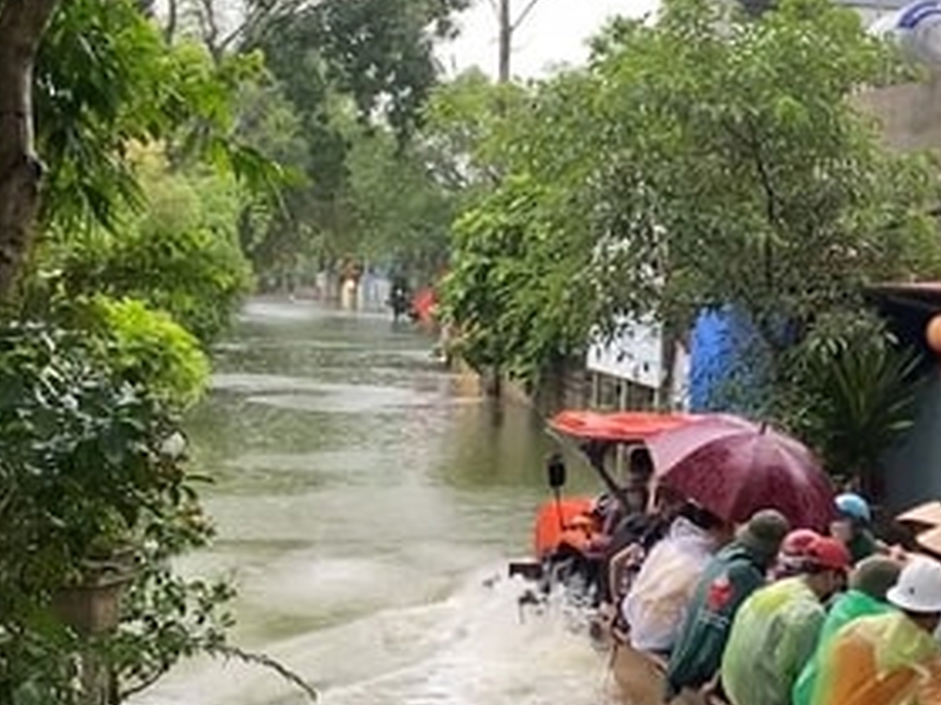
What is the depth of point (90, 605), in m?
5.779
